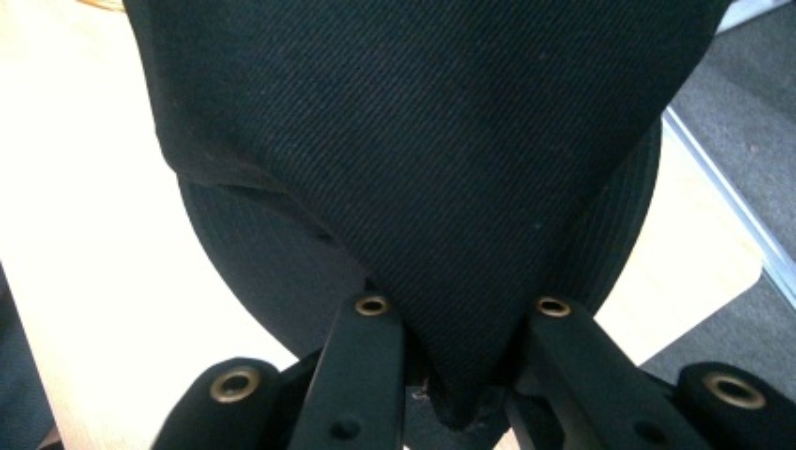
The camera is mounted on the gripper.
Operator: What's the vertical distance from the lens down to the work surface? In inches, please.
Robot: It's 14.1 inches up.
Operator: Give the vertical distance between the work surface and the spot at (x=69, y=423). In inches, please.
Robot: Its height is 0.0 inches.
